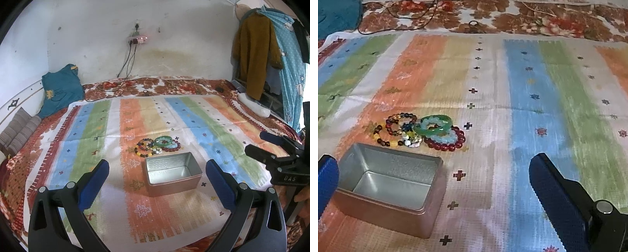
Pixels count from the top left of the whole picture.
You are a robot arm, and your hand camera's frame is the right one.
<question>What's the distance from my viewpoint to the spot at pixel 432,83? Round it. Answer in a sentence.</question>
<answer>From where the picture was taken, the spot at pixel 432,83 is about 58 cm away.</answer>
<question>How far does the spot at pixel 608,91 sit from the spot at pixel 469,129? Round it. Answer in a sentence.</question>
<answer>The distance of the spot at pixel 469,129 from the spot at pixel 608,91 is about 39 cm.</answer>
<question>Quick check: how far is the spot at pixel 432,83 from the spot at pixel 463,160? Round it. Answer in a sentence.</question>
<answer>Measured point to point, the spot at pixel 432,83 and the spot at pixel 463,160 are 25 cm apart.</answer>
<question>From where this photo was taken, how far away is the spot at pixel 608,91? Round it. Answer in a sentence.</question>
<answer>The spot at pixel 608,91 has a depth from the camera of 56 cm.</answer>
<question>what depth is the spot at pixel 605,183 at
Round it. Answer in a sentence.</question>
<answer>The distance between the camera and the spot at pixel 605,183 comes out to 35 cm.</answer>
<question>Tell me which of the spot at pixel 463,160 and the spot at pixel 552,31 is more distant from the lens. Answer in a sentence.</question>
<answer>As for the spot at pixel 463,160 and the spot at pixel 552,31, the farther away is the spot at pixel 552,31.</answer>
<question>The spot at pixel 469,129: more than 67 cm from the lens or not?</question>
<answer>No.</answer>
